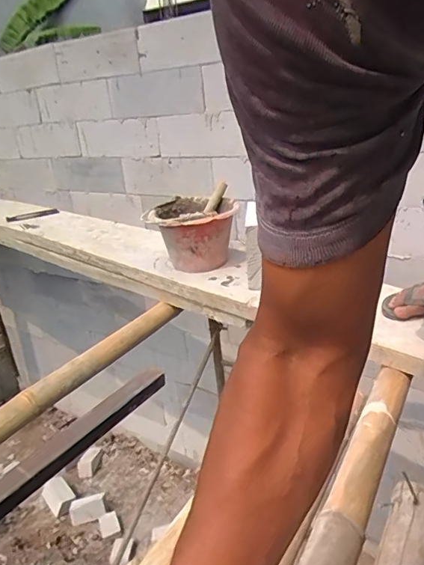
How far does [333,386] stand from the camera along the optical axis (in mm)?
293

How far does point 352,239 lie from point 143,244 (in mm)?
1631

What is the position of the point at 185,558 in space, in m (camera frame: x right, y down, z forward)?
(-0.016, 0.167, 0.274)

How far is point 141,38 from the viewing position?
6.953 feet

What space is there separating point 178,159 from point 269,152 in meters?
2.181

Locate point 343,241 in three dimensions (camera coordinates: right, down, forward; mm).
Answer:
(69, -22, 227)

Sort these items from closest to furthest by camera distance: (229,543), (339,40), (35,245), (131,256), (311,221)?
(339,40) → (311,221) → (229,543) → (131,256) → (35,245)

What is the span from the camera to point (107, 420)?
1.094 metres

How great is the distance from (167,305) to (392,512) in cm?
98.8

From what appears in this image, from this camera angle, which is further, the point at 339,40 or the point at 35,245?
the point at 35,245

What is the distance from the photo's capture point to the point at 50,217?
2.356 meters

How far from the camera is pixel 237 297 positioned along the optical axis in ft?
4.298

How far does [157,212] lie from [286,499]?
1.284m

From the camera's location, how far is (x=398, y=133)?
204 millimetres

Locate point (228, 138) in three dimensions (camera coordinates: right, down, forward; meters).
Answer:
(0.079, -0.689, 2.064)

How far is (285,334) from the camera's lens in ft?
0.919

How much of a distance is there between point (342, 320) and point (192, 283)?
46.00 inches

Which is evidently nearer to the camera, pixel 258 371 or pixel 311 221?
pixel 311 221

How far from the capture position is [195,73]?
2.058m

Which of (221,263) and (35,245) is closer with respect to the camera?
(221,263)

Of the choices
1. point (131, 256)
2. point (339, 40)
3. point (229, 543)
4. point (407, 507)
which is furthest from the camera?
point (131, 256)

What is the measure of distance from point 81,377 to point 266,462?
1059 millimetres

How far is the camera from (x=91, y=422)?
107.3 centimetres
